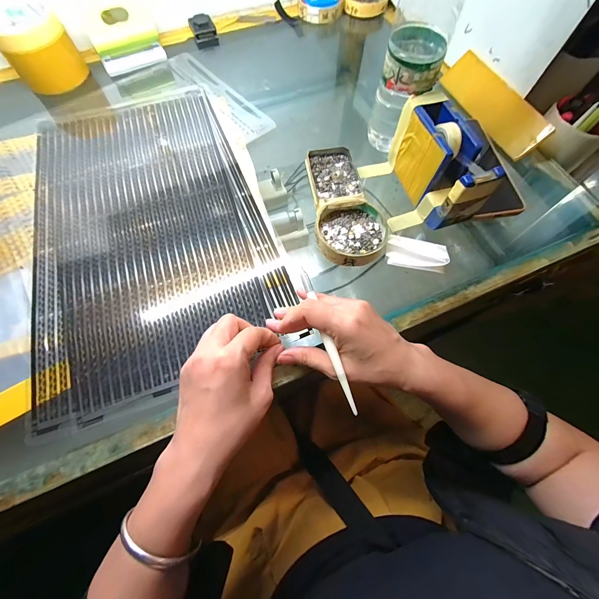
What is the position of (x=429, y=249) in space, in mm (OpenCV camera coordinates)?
(150, -58, 327)

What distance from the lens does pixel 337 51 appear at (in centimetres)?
68.5

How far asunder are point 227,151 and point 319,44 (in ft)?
1.657

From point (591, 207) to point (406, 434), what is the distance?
1.347 feet

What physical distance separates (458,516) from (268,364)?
212mm

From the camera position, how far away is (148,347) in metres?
0.287

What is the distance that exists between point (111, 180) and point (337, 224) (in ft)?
0.980

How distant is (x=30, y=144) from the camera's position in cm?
39.5

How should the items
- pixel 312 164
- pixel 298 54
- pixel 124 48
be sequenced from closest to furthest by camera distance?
pixel 312 164
pixel 124 48
pixel 298 54

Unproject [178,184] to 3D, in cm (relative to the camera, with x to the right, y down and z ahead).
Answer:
(-15.6, -14.8, 36.6)

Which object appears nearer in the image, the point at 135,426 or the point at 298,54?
the point at 135,426

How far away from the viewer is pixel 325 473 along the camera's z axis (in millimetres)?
389

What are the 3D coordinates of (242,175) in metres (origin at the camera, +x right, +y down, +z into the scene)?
(-0.075, -0.164, 0.374)

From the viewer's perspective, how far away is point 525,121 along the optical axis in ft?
1.279

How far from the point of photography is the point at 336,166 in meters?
0.380

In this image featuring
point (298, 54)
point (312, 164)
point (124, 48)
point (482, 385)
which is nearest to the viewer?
point (482, 385)

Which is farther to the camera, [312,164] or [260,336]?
[312,164]

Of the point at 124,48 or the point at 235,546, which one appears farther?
the point at 124,48

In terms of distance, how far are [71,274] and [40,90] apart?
0.367 metres

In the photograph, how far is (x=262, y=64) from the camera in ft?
2.032

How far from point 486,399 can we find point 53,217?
0.522 meters

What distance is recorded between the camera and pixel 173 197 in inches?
14.10

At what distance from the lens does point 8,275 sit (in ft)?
1.042
